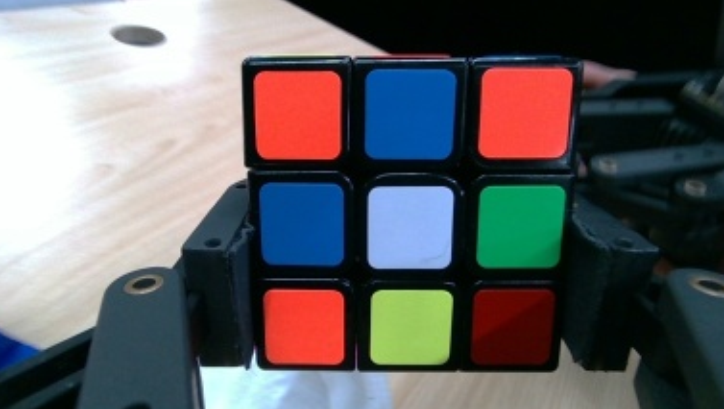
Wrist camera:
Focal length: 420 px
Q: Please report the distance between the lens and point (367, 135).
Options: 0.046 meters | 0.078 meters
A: 0.078 meters
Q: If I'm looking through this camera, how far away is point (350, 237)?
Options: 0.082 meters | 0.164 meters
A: 0.082 meters
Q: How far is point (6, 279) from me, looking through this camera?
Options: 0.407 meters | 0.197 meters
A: 0.197 meters
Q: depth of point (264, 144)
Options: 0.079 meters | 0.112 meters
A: 0.079 meters
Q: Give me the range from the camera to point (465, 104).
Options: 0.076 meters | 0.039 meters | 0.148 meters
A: 0.076 meters
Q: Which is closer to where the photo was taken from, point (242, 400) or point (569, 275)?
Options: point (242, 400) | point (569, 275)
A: point (569, 275)
